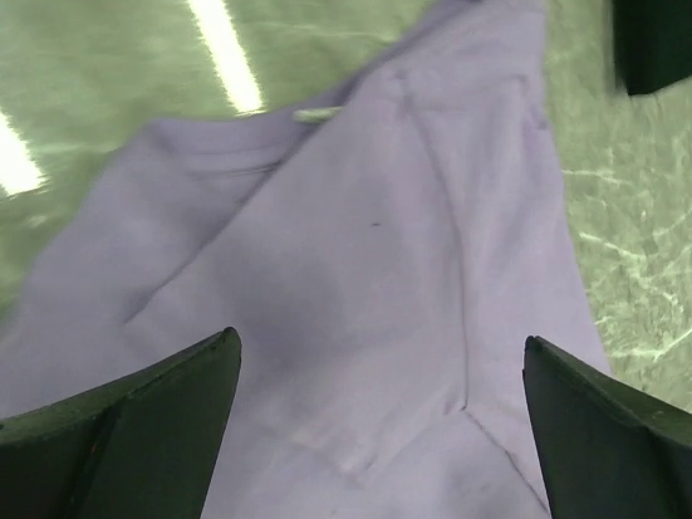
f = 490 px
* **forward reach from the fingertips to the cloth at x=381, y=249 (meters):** 0.12
